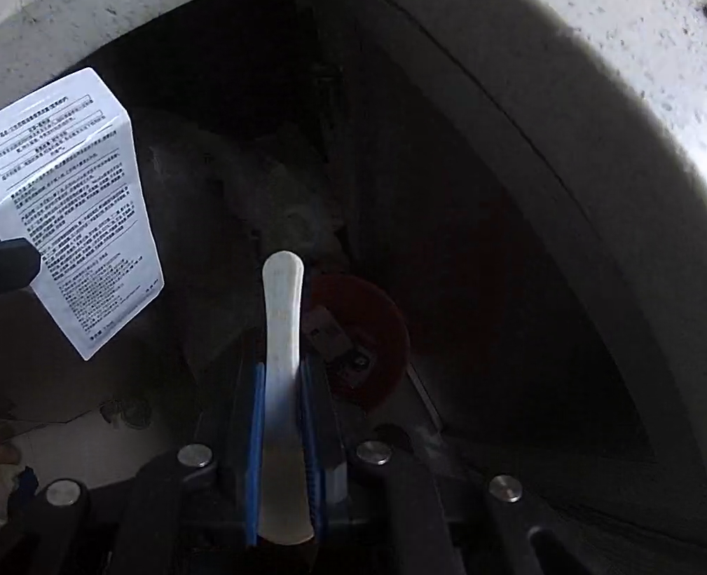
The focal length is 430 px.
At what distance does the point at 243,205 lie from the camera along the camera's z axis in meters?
0.564

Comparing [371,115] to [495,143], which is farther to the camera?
[371,115]

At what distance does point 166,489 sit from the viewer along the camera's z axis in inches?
2.55

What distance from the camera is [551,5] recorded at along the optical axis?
0.316 ft

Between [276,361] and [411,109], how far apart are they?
0.217 m

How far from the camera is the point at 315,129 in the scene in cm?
54.2

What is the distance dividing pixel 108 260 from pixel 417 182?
0.238 m

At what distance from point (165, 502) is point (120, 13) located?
0.201 metres

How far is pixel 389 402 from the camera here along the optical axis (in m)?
0.791

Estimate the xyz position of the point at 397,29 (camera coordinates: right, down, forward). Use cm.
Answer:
(2.6, -12.1, 17.6)

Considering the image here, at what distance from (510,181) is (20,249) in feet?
0.635

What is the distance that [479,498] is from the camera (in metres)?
0.075

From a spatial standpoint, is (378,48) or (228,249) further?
(228,249)

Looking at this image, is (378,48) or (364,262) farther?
(364,262)

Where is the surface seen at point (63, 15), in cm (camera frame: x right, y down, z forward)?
(-12.6, -12.4, 12.9)

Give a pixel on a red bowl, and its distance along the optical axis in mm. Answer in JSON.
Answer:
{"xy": [368, 335], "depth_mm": 740}

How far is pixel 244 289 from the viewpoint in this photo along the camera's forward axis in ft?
2.405

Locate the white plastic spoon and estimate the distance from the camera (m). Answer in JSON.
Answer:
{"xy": [282, 315], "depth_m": 0.114}

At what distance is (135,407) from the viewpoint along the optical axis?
80.9 centimetres
